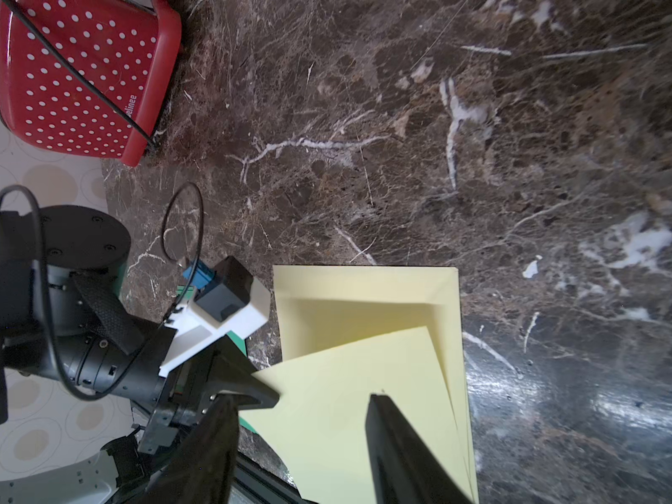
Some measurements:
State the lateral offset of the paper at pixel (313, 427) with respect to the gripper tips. right: 10 mm
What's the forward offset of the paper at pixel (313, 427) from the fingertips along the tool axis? 109 mm
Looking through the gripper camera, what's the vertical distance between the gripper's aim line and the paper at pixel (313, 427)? down: 175 mm
